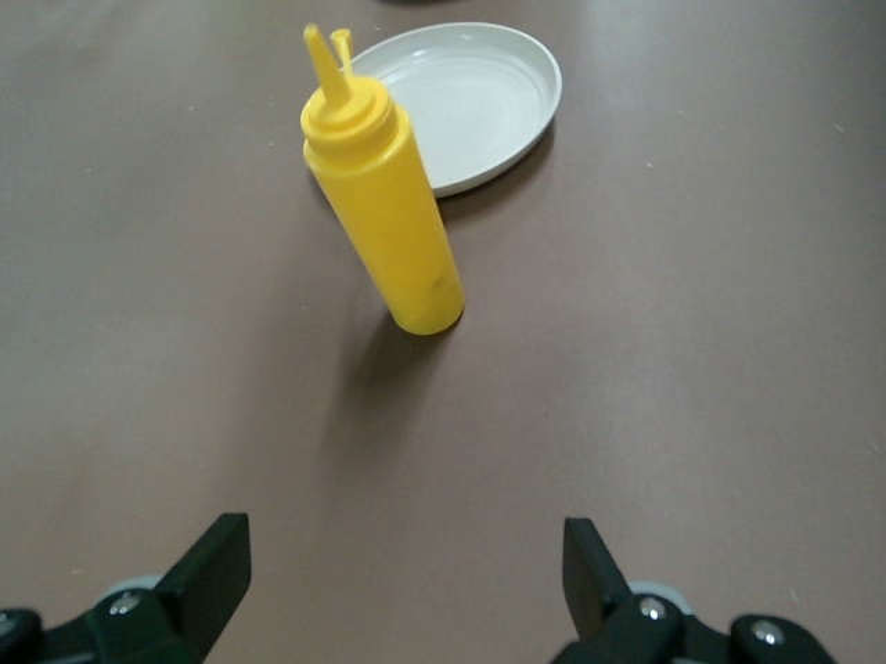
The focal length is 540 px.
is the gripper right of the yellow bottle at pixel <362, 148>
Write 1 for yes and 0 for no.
1
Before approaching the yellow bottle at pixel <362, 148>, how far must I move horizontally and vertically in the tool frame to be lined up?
left: 21 mm, up: 126 mm
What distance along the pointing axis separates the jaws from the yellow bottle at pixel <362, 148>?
58 mm
